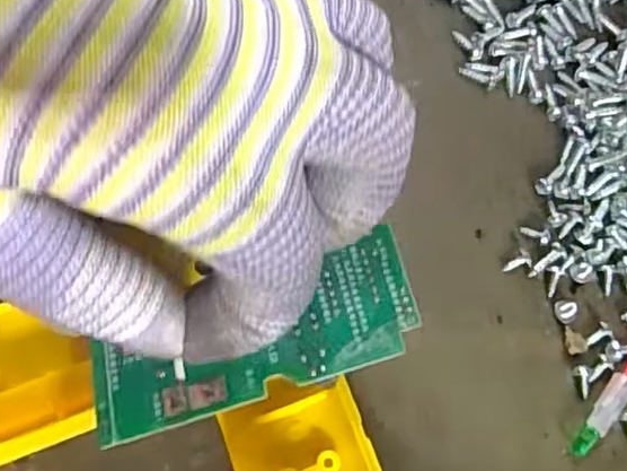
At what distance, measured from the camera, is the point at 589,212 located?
21.9 centimetres

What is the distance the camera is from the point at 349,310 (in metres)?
0.169

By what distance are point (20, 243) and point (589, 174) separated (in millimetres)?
172

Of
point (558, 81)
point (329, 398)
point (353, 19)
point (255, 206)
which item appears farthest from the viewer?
point (558, 81)

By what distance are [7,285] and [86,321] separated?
0.017 metres

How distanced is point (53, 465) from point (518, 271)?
0.145 meters

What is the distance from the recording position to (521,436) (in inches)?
7.87

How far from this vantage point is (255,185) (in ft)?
0.417

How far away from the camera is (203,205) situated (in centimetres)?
12.3

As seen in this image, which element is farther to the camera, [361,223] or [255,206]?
[361,223]

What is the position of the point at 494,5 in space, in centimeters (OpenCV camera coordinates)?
(6.5, -8.3, 24.0)

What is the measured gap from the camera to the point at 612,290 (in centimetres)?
21.3

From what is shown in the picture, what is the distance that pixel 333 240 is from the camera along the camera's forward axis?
0.162m

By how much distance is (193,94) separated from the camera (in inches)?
4.68

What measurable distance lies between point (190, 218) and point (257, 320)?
0.116 ft

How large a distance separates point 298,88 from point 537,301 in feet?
0.392

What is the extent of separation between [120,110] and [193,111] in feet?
0.042

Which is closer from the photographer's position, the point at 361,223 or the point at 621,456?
the point at 361,223

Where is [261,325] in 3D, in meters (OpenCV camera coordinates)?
(-0.011, 0.019, 0.151)

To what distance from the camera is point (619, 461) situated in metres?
0.199

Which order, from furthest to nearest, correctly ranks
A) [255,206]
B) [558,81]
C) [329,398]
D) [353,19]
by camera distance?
[558,81] → [329,398] → [353,19] → [255,206]

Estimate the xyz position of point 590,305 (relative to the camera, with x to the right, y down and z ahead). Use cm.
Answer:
(8.6, 2.2, 21.2)

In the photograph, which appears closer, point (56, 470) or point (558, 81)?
point (56, 470)
